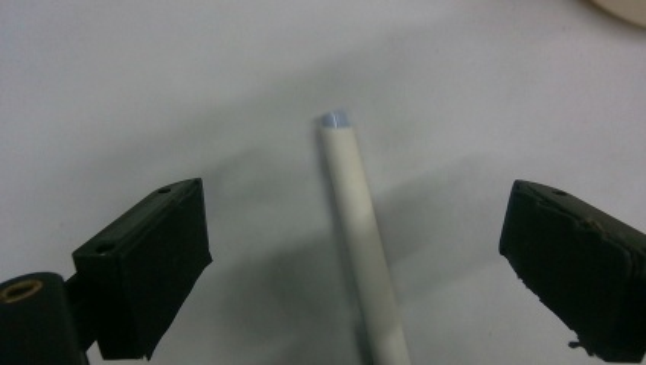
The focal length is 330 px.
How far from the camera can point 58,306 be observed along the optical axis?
0.052 meters

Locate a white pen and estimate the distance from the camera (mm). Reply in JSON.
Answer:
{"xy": [358, 228], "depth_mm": 129}

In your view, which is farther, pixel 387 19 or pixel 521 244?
pixel 387 19

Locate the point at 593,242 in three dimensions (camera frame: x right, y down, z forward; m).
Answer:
(0.053, 0.012, 0.065)

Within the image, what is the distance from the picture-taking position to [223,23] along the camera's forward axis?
0.147m

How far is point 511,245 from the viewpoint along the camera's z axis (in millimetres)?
92

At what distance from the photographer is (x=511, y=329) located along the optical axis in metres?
0.123

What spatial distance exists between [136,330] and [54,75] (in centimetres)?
14.1

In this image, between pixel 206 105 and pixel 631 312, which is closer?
pixel 631 312

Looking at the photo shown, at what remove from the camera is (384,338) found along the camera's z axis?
0.123 m

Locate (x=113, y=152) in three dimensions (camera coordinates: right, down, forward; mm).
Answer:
(-89, -13, 140)

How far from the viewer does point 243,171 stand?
136 mm

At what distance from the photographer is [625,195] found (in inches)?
5.06

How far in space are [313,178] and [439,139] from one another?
54 millimetres

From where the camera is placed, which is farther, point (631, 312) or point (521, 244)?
point (521, 244)

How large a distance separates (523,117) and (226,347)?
0.150m

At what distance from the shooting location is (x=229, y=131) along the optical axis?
0.139 metres

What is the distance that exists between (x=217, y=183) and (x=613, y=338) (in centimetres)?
12.7
